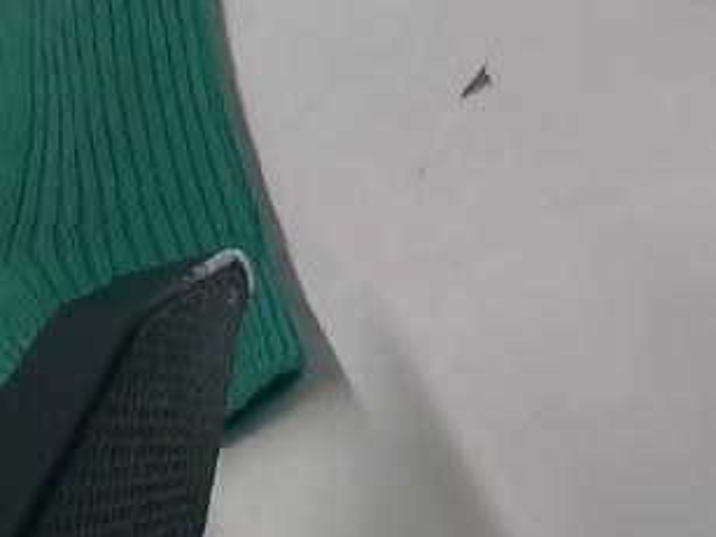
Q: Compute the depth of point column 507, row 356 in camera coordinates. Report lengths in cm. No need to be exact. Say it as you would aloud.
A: fourteen centimetres
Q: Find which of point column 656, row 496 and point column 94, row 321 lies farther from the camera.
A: point column 656, row 496
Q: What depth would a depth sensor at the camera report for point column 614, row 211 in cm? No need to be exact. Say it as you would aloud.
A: fifteen centimetres
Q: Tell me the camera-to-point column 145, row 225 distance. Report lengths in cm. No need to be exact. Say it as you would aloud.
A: sixteen centimetres
